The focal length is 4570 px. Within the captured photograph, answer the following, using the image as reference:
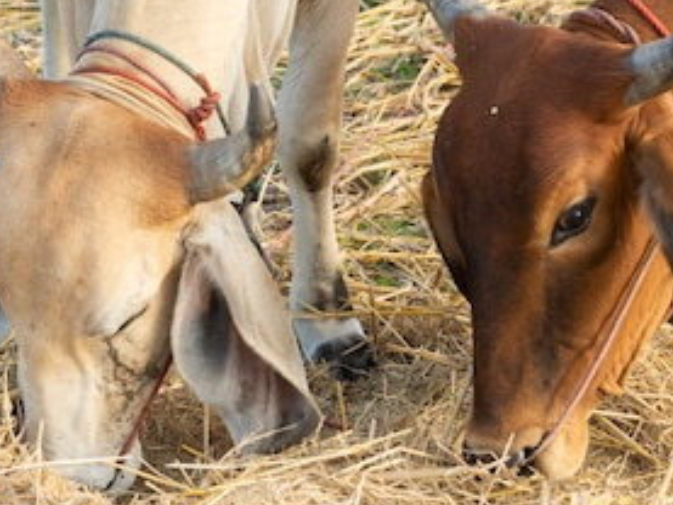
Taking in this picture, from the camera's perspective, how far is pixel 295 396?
811 centimetres

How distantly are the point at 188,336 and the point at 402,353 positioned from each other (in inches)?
68.7

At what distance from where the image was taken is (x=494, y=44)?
24.8ft

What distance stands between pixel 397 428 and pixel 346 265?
1.85m

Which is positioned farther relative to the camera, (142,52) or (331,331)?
(331,331)

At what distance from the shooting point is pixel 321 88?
1008cm

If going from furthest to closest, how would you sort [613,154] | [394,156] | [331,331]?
[394,156], [331,331], [613,154]

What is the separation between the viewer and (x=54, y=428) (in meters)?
7.81

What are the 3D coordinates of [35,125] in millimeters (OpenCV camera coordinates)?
(-502, -213, 7625)

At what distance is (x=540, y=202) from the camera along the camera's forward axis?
23.6ft

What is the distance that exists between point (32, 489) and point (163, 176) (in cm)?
62

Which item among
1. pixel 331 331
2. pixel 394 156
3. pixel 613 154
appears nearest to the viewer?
pixel 613 154

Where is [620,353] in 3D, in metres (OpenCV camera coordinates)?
(0.48, 0.17, 7.65)

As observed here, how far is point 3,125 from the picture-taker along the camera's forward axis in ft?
25.3

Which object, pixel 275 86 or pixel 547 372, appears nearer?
pixel 547 372

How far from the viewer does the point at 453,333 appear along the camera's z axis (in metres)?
9.54

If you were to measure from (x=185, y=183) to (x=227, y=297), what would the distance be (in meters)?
0.26

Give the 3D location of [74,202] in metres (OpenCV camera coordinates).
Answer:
(-0.43, -0.08, 7.46)

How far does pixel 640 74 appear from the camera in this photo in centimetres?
712

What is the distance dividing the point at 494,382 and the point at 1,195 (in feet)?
2.86

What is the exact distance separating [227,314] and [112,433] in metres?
0.29

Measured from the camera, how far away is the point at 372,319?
979 cm

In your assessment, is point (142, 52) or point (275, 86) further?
point (275, 86)
